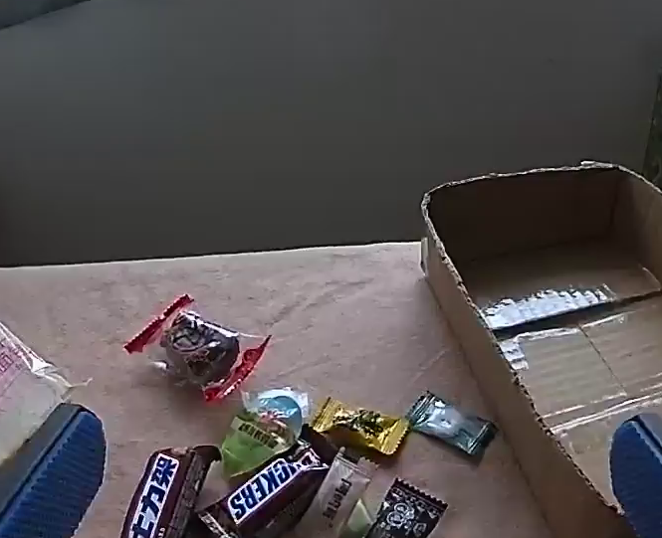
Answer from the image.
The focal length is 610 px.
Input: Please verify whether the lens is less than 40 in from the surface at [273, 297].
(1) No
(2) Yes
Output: 2
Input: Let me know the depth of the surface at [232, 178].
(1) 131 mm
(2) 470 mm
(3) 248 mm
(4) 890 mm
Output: 4
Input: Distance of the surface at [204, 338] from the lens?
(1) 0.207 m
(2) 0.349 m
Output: 2
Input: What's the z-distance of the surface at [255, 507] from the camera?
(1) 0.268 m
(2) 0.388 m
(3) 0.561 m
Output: 1
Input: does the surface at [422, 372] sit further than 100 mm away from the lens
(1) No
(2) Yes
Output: 2
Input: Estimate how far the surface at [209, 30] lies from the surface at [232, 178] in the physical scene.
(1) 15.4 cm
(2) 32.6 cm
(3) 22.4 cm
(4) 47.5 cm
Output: 3
